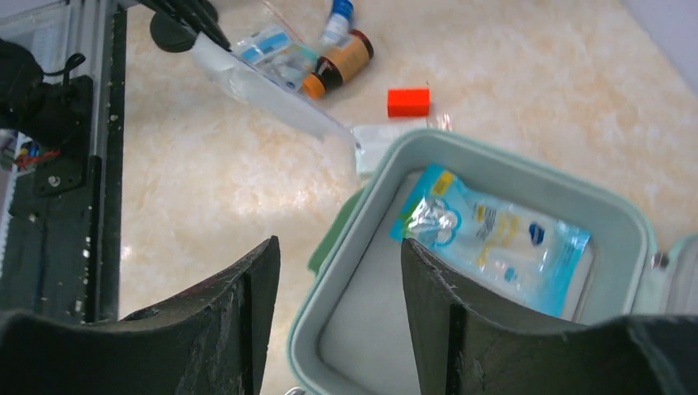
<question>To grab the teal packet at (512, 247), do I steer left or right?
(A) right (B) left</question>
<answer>(A) right</answer>
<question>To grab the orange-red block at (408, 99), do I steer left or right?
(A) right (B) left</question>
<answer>(A) right</answer>
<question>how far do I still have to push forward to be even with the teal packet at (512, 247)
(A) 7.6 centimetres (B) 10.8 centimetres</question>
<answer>(B) 10.8 centimetres</answer>
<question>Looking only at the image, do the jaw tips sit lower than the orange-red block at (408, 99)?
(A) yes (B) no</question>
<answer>(A) yes</answer>
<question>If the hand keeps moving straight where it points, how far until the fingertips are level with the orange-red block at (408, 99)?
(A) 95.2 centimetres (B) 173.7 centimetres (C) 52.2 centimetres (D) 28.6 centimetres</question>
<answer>(D) 28.6 centimetres</answer>
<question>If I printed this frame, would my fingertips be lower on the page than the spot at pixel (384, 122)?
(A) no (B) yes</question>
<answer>(B) yes</answer>
